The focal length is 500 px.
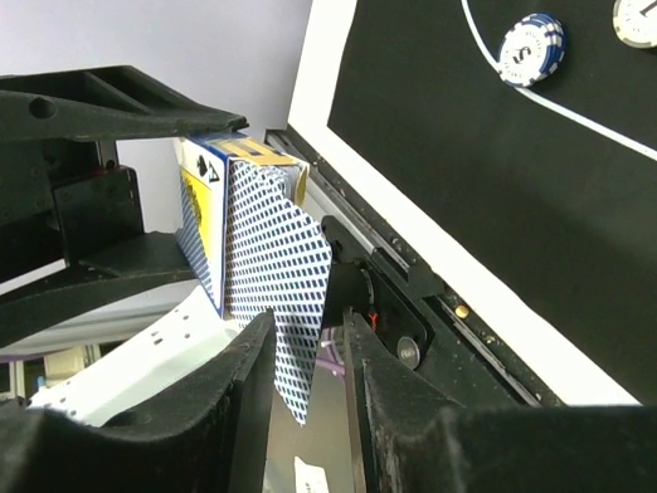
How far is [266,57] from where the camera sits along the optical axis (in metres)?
0.621

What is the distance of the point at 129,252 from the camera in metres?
0.252

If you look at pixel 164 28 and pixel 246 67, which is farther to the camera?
pixel 246 67

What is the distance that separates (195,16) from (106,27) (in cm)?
9.6

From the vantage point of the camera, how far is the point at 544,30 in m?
0.298

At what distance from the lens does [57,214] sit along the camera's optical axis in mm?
235

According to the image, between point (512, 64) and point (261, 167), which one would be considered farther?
point (512, 64)

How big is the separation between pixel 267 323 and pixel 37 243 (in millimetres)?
159

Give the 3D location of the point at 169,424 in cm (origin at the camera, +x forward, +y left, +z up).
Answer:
(6.9, 2.3, -2.5)

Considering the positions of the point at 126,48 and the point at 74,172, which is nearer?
the point at 74,172

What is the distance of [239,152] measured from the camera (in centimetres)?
17.7

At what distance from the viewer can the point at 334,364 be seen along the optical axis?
56.7 cm

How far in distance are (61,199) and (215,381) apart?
0.183 metres

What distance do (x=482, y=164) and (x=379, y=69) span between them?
156 millimetres

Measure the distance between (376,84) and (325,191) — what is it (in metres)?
0.144

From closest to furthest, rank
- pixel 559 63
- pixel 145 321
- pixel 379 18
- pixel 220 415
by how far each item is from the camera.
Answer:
pixel 220 415 → pixel 559 63 → pixel 379 18 → pixel 145 321

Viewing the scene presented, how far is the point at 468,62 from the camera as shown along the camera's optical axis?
371mm

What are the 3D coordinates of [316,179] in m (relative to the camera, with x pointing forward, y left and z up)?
(0.585, 0.014, 0.079)

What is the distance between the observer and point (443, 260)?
41.2 cm

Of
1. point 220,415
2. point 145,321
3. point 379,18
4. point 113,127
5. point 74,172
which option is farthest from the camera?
point 145,321

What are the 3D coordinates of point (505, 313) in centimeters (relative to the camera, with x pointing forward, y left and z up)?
(36.0, -12.9, -4.9)

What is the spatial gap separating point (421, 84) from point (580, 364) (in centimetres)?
25.1

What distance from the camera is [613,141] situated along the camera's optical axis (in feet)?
0.929
